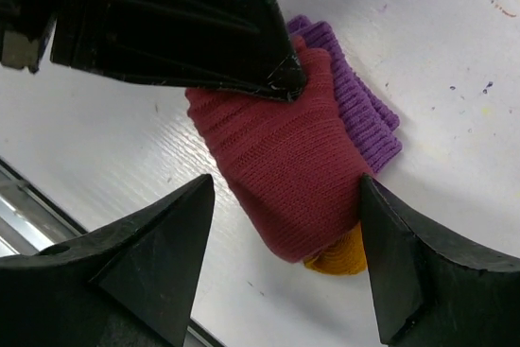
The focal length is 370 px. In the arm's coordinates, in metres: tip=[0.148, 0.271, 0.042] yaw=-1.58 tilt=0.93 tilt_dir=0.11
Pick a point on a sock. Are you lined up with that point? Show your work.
Sock: pixel (288, 161)
Where the gripper would land if it went straight down: (284, 186)
Gap right in the picture ≈ 0.003 m
Gap up in the picture ≈ 0.010 m
Picture right, in the arm's axes = (cos(yaw), sin(yaw)) = (cos(-1.58), sin(-1.58)) = (-0.009, -1.000)
Picture up, in the arm's axes = (-sin(yaw), cos(yaw)) = (1.000, -0.009)
Move = gap right × picture right + gap up × picture up = 0.003 × (-0.009, -1.000) + 0.010 × (1.000, -0.009) = (0.010, -0.003) m
Goal = tip + move = (0.148, 0.271) + (0.010, -0.003) = (0.158, 0.268) m
Distance to move = √(0.010² + (-0.003)²) = 0.010 m
Lined up (within 0.02 m)? 0.010 < 0.02, so yes
